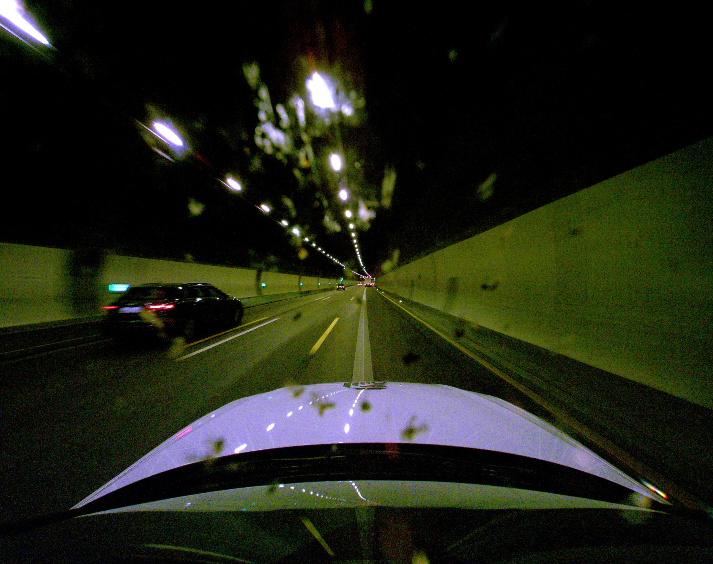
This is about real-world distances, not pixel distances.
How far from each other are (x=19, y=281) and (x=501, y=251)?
1696 cm

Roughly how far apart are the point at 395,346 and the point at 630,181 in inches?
193

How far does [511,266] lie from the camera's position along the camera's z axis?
23.7 feet

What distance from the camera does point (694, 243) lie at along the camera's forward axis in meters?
3.24

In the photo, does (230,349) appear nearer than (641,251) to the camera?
No

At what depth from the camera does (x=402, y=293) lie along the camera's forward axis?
2695 cm

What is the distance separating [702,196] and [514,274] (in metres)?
4.06

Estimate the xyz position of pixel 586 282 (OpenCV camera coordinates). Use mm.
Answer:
(4053, 34, 4817)

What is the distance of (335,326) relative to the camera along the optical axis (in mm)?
9373

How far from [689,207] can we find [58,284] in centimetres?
1854

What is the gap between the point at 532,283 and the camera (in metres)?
6.34

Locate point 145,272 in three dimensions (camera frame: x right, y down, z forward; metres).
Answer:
(-12.64, -0.48, 15.58)

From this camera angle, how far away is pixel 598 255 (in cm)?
457

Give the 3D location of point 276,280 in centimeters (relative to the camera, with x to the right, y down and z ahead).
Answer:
(-1232, 0, 3877)

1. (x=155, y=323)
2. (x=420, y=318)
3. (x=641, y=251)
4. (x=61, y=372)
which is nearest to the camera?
(x=641, y=251)

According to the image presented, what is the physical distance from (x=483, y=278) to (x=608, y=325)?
15.4 ft

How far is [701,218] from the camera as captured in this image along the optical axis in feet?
10.3

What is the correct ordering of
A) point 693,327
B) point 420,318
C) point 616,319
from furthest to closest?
1. point 420,318
2. point 616,319
3. point 693,327

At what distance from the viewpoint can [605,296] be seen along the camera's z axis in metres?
4.41

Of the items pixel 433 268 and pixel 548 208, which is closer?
pixel 548 208

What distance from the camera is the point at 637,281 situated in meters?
3.91

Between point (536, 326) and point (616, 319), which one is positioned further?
point (536, 326)

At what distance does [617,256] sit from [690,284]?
1.05 meters
